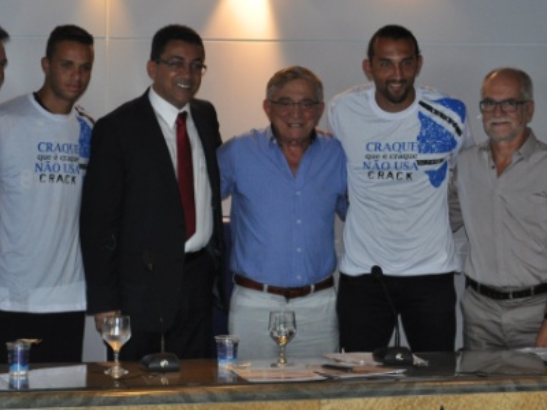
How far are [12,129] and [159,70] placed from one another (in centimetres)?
62

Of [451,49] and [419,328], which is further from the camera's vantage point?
[451,49]

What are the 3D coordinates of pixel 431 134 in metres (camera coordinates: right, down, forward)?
(0.64, -0.28, 4.74)

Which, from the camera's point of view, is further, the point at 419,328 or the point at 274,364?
the point at 419,328

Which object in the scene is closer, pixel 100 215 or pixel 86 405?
pixel 86 405

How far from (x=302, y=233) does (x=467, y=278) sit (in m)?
0.68

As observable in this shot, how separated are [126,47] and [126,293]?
5.53 feet

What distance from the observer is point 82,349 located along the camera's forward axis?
529 cm

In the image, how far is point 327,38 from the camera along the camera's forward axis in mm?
5796

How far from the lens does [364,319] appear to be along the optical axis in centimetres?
472

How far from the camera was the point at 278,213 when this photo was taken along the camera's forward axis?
15.3 feet

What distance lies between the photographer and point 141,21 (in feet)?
18.7

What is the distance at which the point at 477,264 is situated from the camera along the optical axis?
180 inches

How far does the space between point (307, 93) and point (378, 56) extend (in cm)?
35

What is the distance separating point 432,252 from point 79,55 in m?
1.62

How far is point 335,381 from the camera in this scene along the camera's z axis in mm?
3327

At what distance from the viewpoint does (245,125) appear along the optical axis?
5.79 meters

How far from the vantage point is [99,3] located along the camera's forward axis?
5.67 metres

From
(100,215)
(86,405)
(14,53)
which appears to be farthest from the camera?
(14,53)

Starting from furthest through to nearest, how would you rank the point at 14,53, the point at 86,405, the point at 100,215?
the point at 14,53
the point at 100,215
the point at 86,405

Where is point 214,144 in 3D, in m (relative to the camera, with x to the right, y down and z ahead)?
(-0.24, -0.24, 4.71)

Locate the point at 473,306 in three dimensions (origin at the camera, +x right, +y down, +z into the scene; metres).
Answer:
(0.78, 0.40, 4.59)

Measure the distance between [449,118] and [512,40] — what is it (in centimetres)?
132
